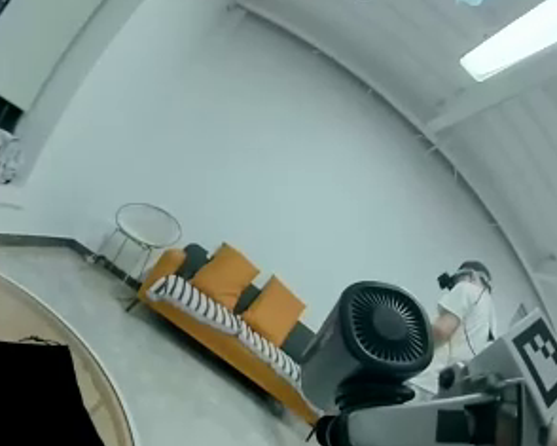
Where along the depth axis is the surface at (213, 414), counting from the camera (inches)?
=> 49.6 in
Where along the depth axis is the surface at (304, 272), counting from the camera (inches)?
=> 102.5 in
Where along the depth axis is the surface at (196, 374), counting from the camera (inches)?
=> 61.1 in
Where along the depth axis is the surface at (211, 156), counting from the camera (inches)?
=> 97.3 in
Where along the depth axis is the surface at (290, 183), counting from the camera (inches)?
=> 103.1 in
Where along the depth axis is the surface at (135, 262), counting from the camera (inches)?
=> 88.7 in
